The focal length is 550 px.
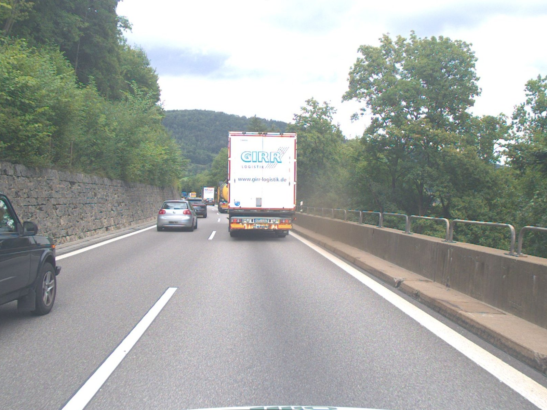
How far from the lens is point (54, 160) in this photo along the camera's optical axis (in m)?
19.3

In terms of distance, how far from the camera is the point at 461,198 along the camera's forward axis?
28.5 metres

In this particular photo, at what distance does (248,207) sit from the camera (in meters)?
19.9

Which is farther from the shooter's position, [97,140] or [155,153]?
[155,153]

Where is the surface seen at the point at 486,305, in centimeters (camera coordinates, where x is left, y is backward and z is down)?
(-293, -765, 131)

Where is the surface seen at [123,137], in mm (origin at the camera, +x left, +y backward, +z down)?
(8034, -29403, -3440)

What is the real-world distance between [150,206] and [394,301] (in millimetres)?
31463

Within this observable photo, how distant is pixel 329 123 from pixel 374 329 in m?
49.9

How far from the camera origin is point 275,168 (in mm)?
19979

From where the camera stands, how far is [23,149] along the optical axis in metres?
16.0

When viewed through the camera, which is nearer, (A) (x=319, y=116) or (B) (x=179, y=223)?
(B) (x=179, y=223)

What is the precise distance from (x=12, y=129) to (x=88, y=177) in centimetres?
778

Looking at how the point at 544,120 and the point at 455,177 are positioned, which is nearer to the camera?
the point at 455,177

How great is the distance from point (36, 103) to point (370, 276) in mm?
10927

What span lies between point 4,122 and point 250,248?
304 inches

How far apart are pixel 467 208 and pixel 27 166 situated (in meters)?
21.7

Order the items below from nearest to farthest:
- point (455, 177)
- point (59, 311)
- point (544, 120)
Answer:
point (59, 311), point (455, 177), point (544, 120)

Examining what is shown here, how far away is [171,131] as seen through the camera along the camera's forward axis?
49.5m

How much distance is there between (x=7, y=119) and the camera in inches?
561

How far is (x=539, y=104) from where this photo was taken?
1500 inches

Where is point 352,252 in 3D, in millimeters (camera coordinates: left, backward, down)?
(-2107, -14696, 1209)

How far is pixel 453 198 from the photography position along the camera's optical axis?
2851 centimetres

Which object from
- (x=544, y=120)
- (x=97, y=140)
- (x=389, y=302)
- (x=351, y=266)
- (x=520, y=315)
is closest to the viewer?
(x=520, y=315)
